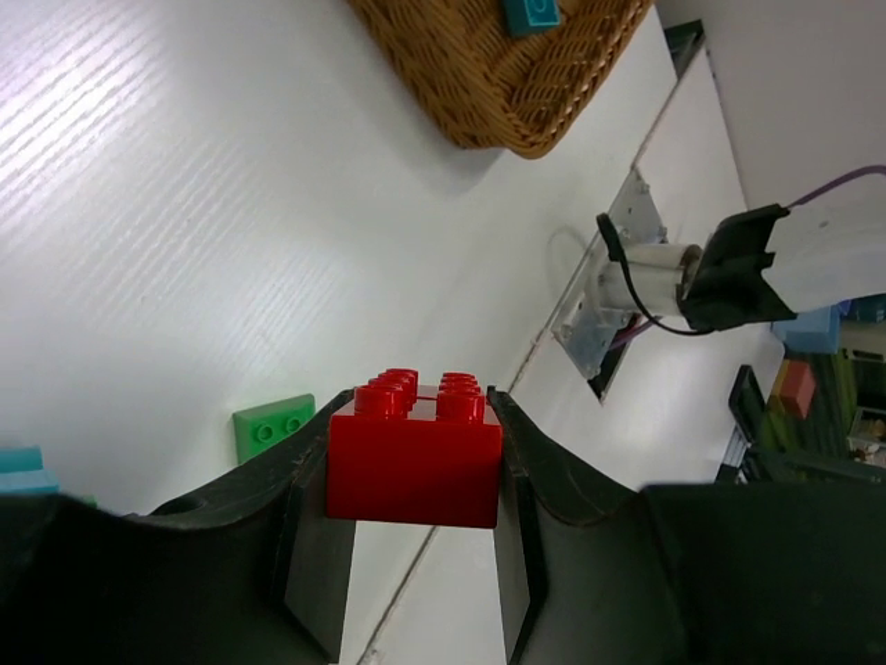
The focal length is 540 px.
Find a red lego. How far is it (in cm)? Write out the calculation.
Position in the image: (413, 449)
Opposite edges: (328, 441), (502, 452)
Apparent span = sqrt((502 - 328)**2 + (452 - 441)**2) = 174 px
Physical span ~ 3.4 cm
Distance = focal length * physical span / apparent span = 540 * 3.4 / 174 = 10.6 cm
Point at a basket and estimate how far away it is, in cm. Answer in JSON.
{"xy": [496, 90], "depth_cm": 31.3}
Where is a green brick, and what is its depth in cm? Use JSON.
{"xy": [263, 426], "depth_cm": 28.3}
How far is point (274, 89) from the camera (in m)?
0.284
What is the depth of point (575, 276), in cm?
49.7
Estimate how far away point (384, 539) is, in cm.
37.8
